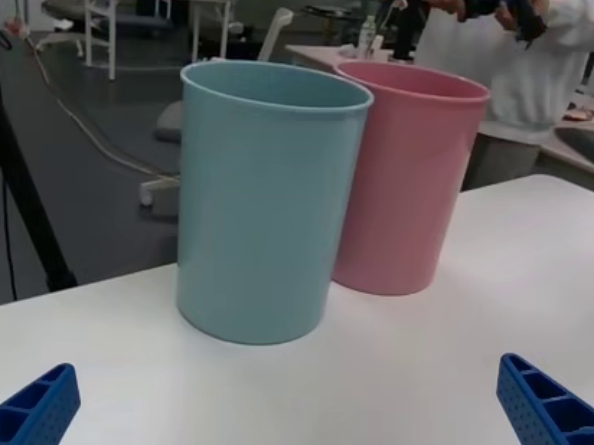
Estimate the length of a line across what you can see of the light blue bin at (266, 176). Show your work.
Actual size ≈ 23.9 cm
Edge pixels: (271, 343), (277, 66)
Size in pixels = sqrt((277 - 271)^2 + (343 - 66)^2) = 277 px
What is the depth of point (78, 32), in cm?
433.0
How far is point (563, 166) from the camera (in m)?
1.323
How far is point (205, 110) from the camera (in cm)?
37.7
